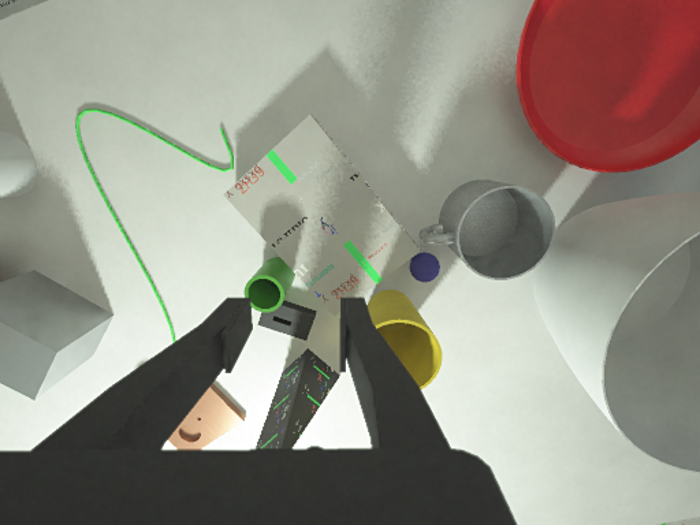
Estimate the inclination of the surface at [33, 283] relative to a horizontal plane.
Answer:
Roughly 90°.
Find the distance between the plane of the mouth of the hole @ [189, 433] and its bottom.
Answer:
Roughly 0.3 inches.
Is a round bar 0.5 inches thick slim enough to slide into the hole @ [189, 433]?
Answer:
Yes.
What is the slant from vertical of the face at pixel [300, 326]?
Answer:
Roughly 90°.
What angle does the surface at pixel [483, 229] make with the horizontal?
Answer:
Roughly 0°.
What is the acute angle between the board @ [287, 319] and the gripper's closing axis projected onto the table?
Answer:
Roughly 19°.
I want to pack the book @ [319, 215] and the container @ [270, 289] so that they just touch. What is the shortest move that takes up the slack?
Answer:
Roughly 0.2 inches.
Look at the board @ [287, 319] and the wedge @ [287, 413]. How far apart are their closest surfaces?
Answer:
Roughly 0.7 inches.
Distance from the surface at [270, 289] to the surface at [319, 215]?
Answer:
Roughly 4.2 inches.
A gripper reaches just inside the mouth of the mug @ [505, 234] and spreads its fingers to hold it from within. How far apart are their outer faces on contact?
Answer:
Roughly 3.2 inches.
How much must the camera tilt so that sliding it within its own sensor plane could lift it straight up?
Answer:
Roughly 73°.
